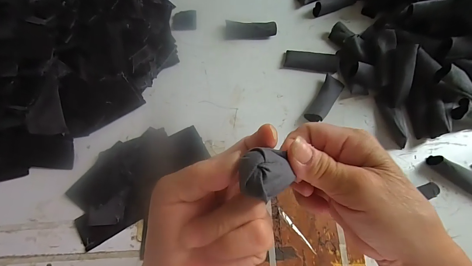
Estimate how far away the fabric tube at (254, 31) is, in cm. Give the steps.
Opposite edges: (225, 29), (276, 29)
True size ≈ 11.0 cm
Size in the image = 276 - 225 = 51 px
Focal length ≈ 250 px
Depth = focal length × true size / size in the image = 250 × 11.0 / 51 = 53.9 cm
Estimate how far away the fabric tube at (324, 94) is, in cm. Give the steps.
Opposite edges: (335, 78), (310, 121)
True size ≈ 9.3 cm
Size in the image = √((335 - 310)² + (121 - 78)²) = 50 px
Depth = focal length × true size / size in the image = 250 × 9.3 / 50 = 46.5 cm
